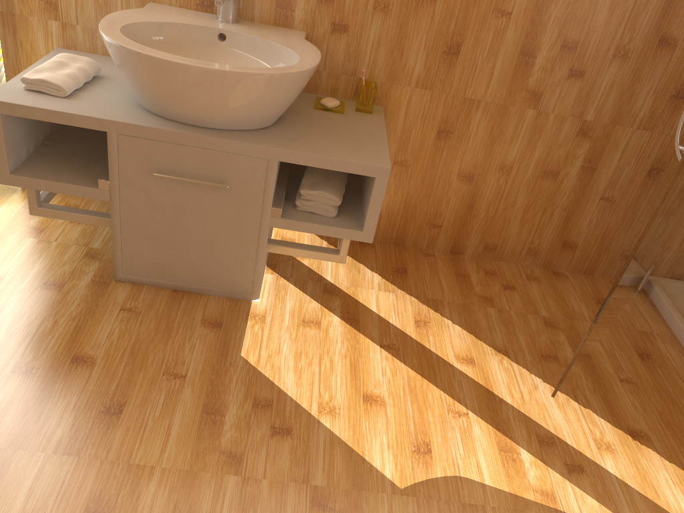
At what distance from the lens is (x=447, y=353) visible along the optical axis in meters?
1.97

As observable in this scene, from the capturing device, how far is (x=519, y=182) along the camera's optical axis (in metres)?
2.29

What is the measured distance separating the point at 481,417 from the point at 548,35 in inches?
50.0

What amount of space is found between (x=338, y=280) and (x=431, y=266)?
42cm

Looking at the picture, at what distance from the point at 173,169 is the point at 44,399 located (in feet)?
2.33

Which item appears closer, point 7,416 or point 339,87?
point 7,416

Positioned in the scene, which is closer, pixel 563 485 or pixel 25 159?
pixel 563 485

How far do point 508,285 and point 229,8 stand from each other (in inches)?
57.0

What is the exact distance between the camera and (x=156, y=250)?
189cm

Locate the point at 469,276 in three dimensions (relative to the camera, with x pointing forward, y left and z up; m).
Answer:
(2.36, -0.51, -0.08)

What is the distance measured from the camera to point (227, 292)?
198cm

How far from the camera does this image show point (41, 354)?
166 centimetres

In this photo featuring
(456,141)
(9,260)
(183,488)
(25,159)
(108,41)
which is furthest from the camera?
(456,141)

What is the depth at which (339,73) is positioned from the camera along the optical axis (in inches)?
81.1

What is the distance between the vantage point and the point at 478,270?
7.92 ft

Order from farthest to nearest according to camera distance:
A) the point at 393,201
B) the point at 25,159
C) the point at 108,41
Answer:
the point at 393,201
the point at 25,159
the point at 108,41

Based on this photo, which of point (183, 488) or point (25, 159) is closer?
point (183, 488)

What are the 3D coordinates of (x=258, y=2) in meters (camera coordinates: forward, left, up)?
(1.93, 0.27, 0.83)

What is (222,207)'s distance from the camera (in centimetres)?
180

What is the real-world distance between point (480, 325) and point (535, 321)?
0.77ft

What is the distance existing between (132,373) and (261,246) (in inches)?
21.1

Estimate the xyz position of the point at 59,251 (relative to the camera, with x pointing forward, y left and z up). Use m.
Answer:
(2.03, 0.97, 0.02)

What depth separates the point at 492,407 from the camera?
1803 millimetres
